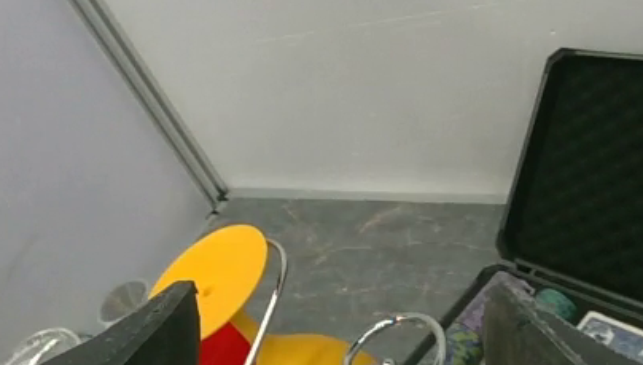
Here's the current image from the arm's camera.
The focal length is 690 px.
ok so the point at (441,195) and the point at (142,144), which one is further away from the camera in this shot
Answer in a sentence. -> The more distant is the point at (142,144).
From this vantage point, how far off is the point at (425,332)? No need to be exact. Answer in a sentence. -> The camera is 704 millimeters from the point at (425,332).
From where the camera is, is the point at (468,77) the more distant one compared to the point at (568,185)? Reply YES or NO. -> YES.
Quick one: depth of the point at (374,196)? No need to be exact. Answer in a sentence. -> It's 924 millimeters away.
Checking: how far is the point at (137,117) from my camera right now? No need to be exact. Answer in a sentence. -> It's 1037 millimeters away.
